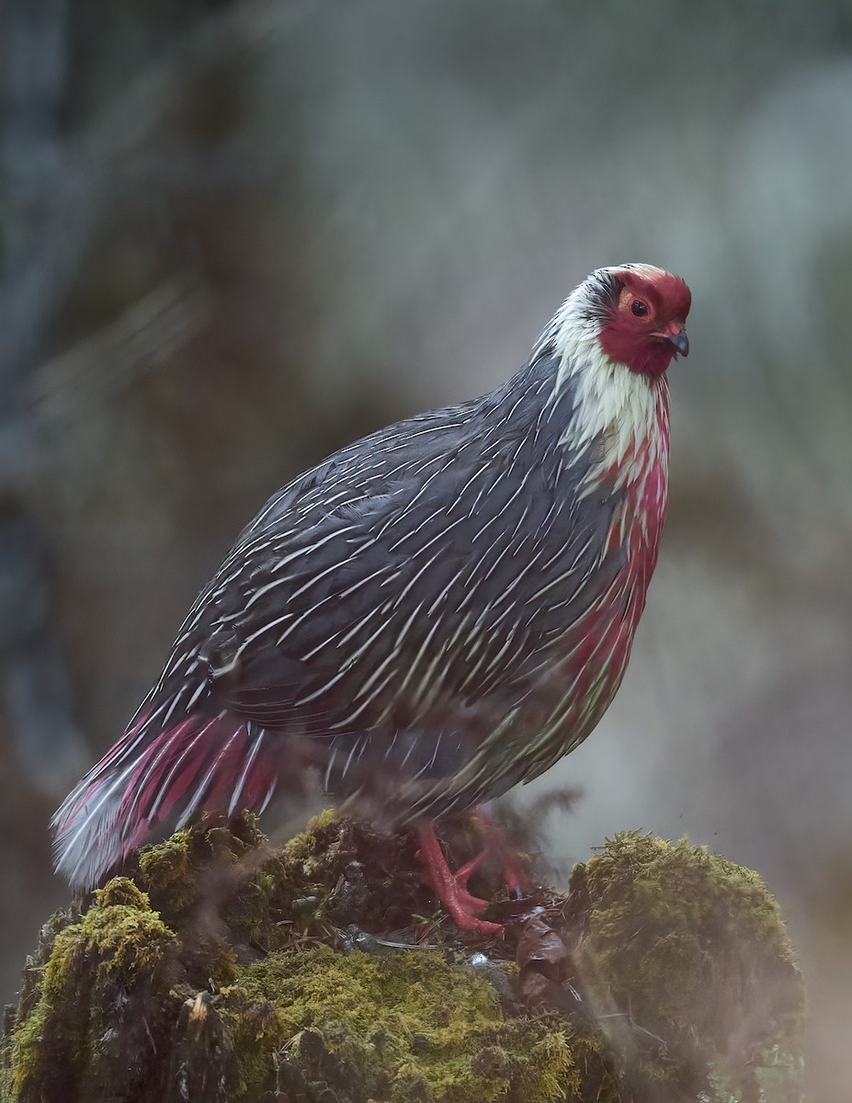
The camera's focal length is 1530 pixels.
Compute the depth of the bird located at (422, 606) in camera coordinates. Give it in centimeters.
About 72 centimeters.
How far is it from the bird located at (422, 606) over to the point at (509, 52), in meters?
About 0.34 meters.
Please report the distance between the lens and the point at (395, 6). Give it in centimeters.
About 86 centimeters.
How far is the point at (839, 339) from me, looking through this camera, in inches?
About 33 inches.
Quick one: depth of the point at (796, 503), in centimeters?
About 84 centimeters.
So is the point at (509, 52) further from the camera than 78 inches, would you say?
No.
